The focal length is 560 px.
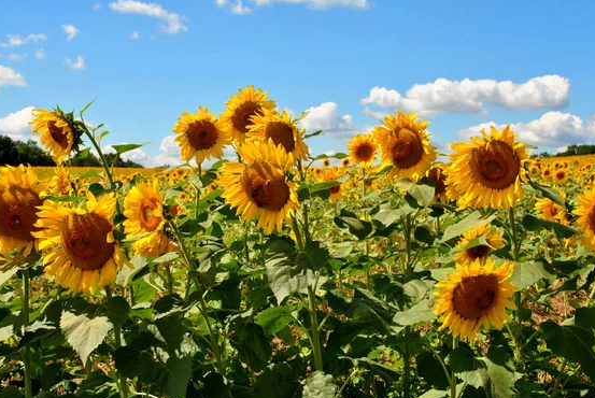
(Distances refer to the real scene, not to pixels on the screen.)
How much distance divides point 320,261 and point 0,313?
6.00 ft

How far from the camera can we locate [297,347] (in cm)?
329

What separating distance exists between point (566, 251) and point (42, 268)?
7.06m

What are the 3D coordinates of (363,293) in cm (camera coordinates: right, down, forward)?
(32, 45, 268)

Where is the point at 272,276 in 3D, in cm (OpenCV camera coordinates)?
(-10, 30, 217)

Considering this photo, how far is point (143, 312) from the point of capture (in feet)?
9.01

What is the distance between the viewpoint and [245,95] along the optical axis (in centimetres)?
340

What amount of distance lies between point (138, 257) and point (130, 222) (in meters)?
0.26

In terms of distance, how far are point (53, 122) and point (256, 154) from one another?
1.36m

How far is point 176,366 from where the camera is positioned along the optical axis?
223cm

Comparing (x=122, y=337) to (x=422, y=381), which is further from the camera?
(x=422, y=381)

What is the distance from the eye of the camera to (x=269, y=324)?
106 inches

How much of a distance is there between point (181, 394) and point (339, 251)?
3.83 ft

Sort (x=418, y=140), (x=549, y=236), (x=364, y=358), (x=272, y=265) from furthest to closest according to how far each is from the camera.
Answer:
(x=549, y=236) → (x=418, y=140) → (x=364, y=358) → (x=272, y=265)

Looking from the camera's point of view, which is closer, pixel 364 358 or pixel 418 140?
pixel 364 358

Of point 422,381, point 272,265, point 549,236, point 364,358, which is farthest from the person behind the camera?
point 549,236

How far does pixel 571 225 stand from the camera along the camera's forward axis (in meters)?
3.61

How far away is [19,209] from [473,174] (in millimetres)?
2152

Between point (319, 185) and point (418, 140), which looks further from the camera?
point (418, 140)

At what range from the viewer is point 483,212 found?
2764 millimetres

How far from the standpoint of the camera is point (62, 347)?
8.75 feet

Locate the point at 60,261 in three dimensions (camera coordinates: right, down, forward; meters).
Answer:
(-0.98, 0.26, 2.31)

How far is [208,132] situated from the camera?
11.7ft
